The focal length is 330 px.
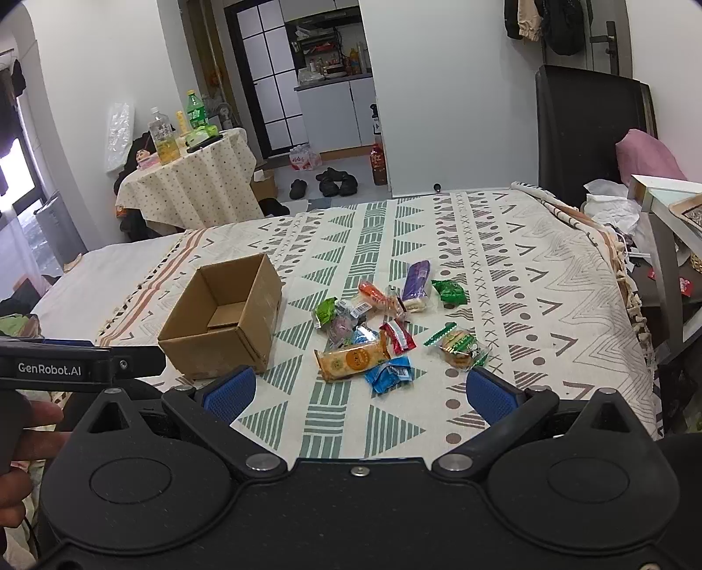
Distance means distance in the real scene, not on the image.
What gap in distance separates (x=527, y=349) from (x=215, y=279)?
548mm

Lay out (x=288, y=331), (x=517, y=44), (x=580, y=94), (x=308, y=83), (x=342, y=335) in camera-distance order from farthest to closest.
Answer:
(x=308, y=83), (x=517, y=44), (x=580, y=94), (x=288, y=331), (x=342, y=335)

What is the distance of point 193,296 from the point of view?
54.0 centimetres

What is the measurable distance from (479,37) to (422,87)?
426 mm

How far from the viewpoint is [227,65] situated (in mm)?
2720

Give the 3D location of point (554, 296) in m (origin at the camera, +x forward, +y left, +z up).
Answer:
(0.470, -0.320, -0.014)

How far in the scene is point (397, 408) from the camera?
15.20 inches

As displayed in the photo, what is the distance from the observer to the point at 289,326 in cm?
54.1

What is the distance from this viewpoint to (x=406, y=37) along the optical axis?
1253mm

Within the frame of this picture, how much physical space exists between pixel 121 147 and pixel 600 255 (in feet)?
7.392

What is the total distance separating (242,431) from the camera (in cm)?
39.8

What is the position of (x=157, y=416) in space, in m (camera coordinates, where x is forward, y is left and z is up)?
(0.073, 0.056, -0.036)

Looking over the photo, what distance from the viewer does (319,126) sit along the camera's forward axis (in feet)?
8.951

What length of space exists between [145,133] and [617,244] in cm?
218.5

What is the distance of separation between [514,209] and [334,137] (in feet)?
8.169

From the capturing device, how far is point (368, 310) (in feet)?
1.682

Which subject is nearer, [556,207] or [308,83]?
[556,207]

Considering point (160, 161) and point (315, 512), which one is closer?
point (315, 512)

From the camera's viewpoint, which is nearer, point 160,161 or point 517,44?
point 160,161

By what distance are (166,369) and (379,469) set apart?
584 millimetres

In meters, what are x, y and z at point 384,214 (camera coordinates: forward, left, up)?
(0.815, -0.061, 0.187)

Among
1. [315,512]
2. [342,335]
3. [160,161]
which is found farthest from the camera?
[160,161]

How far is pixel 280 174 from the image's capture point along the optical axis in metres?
2.803
